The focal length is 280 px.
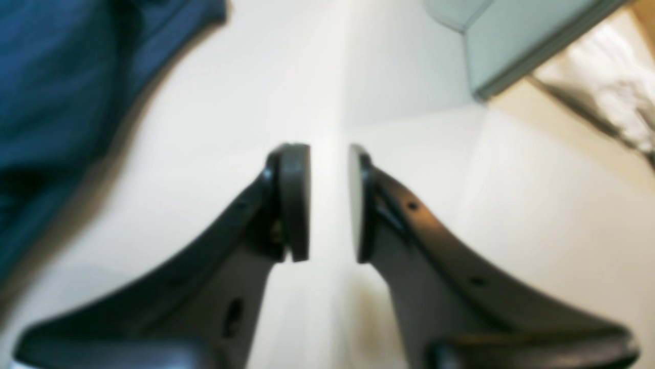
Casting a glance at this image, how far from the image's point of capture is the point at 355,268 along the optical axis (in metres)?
0.187

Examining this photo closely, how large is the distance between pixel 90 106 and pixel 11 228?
71 mm

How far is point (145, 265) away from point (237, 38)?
171mm

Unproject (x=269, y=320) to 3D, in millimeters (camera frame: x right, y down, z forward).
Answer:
(-33, 76, 158)

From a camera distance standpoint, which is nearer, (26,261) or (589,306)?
(26,261)

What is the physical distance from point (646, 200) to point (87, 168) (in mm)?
596

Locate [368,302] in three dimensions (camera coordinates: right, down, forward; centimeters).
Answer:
(2.7, 7.6, 18.2)

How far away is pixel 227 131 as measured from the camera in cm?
18.8

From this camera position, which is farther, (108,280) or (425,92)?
(425,92)

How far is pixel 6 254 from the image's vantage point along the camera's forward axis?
12.3 cm

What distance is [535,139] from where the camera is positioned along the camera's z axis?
0.318 metres

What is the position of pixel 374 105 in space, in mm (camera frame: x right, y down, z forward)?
(41, -69, 244)

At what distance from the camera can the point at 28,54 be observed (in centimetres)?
14.9

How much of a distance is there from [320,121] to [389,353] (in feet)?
0.548

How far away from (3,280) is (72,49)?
12.5cm

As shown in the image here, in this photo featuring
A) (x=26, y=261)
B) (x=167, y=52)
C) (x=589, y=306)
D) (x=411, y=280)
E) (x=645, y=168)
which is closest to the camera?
(x=411, y=280)

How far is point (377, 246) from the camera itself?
0.096 metres

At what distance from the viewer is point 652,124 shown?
15.64 inches

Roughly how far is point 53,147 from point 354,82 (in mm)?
206

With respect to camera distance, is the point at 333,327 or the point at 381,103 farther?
the point at 381,103

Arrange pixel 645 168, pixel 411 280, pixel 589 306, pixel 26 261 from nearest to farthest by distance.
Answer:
pixel 411 280, pixel 26 261, pixel 589 306, pixel 645 168

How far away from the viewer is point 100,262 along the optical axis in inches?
5.47

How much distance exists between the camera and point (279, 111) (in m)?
0.207
